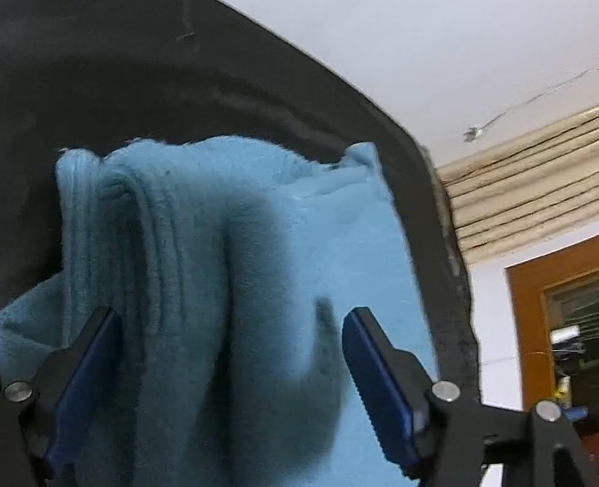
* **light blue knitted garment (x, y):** column 213, row 286
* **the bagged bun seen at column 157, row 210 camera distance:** Not in view
